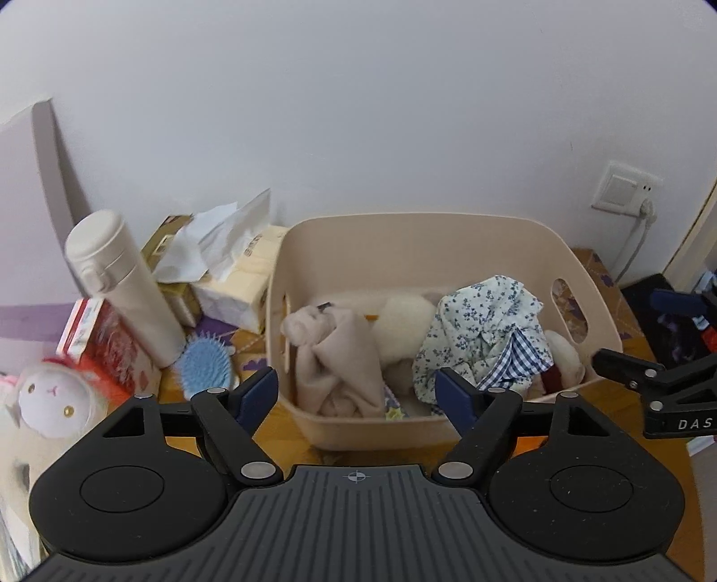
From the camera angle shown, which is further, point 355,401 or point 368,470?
point 355,401

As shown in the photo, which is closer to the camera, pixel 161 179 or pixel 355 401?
pixel 355 401

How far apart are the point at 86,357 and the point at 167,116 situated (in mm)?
281

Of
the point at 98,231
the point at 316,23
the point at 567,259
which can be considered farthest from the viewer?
the point at 567,259

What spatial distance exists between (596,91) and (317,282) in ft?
1.471

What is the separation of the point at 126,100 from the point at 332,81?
24.8 centimetres

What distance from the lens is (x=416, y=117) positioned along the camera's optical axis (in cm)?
34.4

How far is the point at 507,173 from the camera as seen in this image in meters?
0.401

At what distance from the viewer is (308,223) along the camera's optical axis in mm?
314

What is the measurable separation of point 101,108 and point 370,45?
1.080 feet

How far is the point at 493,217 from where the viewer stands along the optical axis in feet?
1.092

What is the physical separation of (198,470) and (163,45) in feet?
1.295

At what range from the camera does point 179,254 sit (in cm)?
34.5

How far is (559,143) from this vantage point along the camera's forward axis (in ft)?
1.181

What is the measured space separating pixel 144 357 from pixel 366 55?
38.8 centimetres

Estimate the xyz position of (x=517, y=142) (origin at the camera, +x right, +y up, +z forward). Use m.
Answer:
(0.209, 0.194, 0.364)

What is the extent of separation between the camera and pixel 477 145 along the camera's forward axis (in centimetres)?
37.0

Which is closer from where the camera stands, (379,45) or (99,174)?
(379,45)

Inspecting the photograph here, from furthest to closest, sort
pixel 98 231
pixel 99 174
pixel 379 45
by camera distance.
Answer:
1. pixel 99 174
2. pixel 379 45
3. pixel 98 231

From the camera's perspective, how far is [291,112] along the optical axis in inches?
12.96

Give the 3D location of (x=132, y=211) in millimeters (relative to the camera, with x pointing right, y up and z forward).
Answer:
(-323, 119, 395)

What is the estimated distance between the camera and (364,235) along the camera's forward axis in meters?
0.338

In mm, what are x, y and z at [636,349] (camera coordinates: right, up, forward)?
(417, -84, 361)
